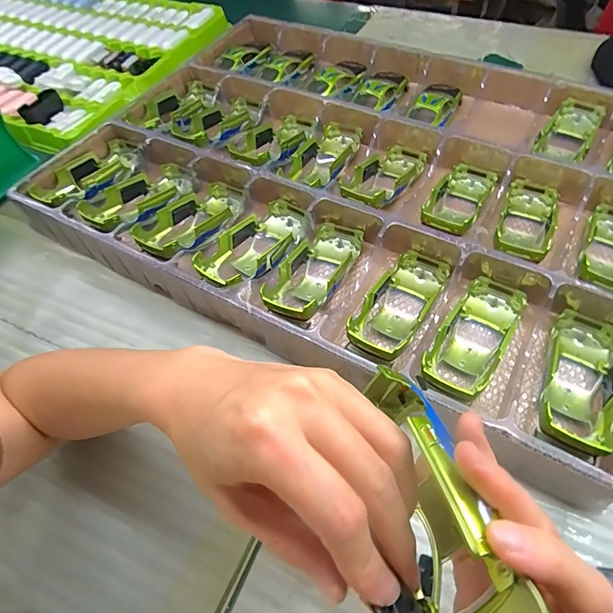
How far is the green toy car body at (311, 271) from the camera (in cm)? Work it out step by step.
Opposite edges: (347, 228), (276, 313)
True size ≈ 10.9 cm
Apparent size = √((347 - 276)² + (313 - 228)²) = 111 px
Focal length ≈ 380 px
Distance from the camera = focal length × true size / apparent size = 380 × 10.9 / 111 = 37.3 cm
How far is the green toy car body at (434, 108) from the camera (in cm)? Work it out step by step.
Opposite edges: (407, 115), (462, 92)
True size ≈ 7.8 cm
Apparent size = √((462 - 407)² + (115 - 92)²) = 60 px
Distance from the camera = focal length × true size / apparent size = 380 × 7.8 / 60 = 49.4 cm
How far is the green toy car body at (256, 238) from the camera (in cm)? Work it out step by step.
Opposite edges: (205, 279), (304, 213)
True size ≈ 12.4 cm
Apparent size = √((304 - 205)² + (279 - 213)²) = 119 px
Distance from the camera = focal length × true size / apparent size = 380 × 12.4 / 119 = 39.6 cm
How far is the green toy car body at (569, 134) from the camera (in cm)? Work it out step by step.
Opposite edges: (582, 102), (554, 160)
True size ≈ 7.9 cm
Apparent size = √((582 - 554)² + (160 - 102)²) = 64 px
Distance from the camera = focal length × true size / apparent size = 380 × 7.9 / 64 = 46.9 cm
